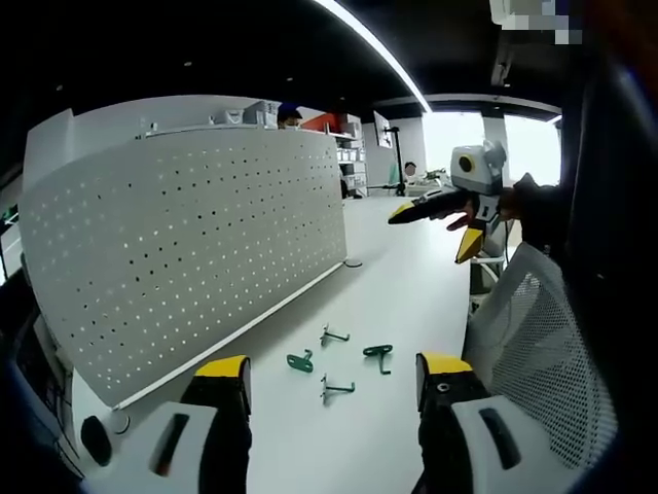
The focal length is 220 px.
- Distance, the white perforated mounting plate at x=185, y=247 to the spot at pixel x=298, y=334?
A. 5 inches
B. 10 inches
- B. 10 inches
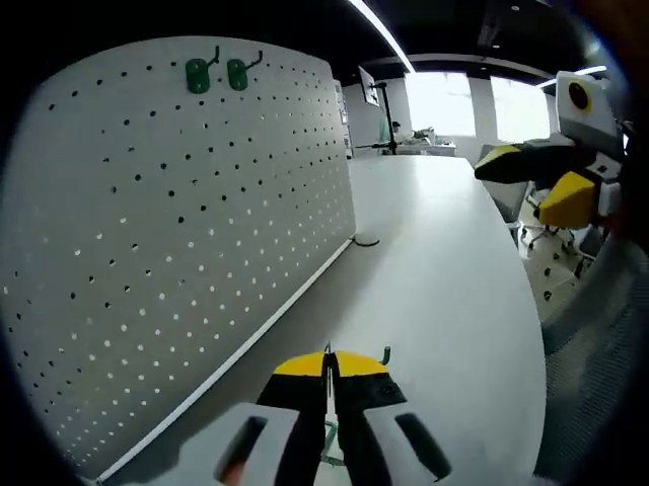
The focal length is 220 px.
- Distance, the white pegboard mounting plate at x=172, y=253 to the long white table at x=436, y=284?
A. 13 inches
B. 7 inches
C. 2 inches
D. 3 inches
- A. 13 inches
